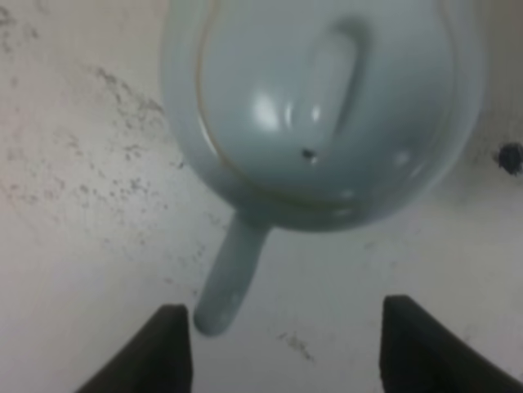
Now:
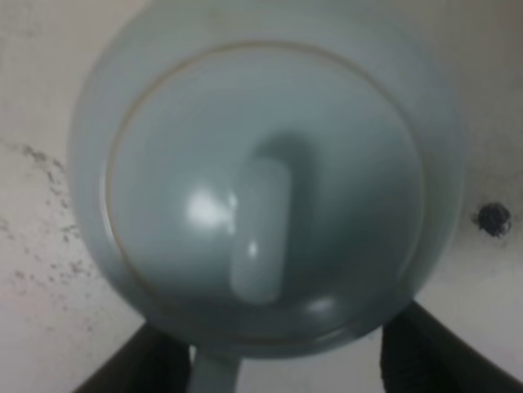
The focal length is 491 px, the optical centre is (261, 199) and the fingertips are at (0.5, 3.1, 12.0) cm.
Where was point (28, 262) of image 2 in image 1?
[92, 177]
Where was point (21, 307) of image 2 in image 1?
[83, 219]
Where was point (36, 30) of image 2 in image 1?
out of view
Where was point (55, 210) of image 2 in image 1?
[120, 130]
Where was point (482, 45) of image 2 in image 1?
out of view
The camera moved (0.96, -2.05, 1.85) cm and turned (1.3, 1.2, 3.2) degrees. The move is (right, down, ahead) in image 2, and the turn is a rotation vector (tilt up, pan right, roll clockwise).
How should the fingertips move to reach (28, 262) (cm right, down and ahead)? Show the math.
Same point in image 1: (92, 177)
Lens distortion: small
Without the rotation = (92, 177) rotated by (-1.3, -1.2, -3.2) degrees = (80, 198)
Shift in y = 198 − 262 = -64 px
Pixels from centre = 198 − 199 = -1 px
Depth = (focal length × move down − pixels from centre × move ahead) ÷ shift = (491 × (-2.05) − (-1) × 1.85) ÷ (-64) = (-1006.55 − (-1.85)) ÷ (-64) = -1004.7 ÷ (-64) = 15.7 cm
Right of the camera = (x − centre x) × depth ÷ focal length = (28 − 261) × 15.7 ÷ 491 = -7.5 cm
Down from the camera = (y − centre y) × depth ÷ focal length = (262 − 199) × 15.7 ÷ 491 = 2.0 cm
Offset = (right, down, depth) − fingertips = (-7.5, 2.0, 15.7) − (0.5, 3.1, 12.0) = (-8.0, -1.1, 3.7) cm
If I closed now, would that point be between the fingertips? no
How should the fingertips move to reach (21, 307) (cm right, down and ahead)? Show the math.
Same point in image 1: (83, 219)
Lens distortion: small
Without the rotation = (83, 219) rotated by (-1.3, -1.2, -3.2) degrees = (73, 241)
Shift in y = 241 − 307 = -66 px
Pixels from centre = 241 − 199 = 42 px
Depth = (focal length × move down − pixels from centre × move ahead) ÷ shift = (491 × (-2.05) − 42 × 1.85) ÷ (-66) = (-1006.55 − 77.7) ÷ (-66) = -1084.25 ÷ (-66) = 16.4 cm
Right of the camera ≈ -7.9 cm
Down from the camera ≈ 3.6 cm
Offset = (right, down, depth) − fingertips = (-7.9, 3.6, 16.4) − (0.5, 3.1, 12.0) = (-8.4, 0.5, 4.4) cm
If I closed now, would that point be between the fingertips? no
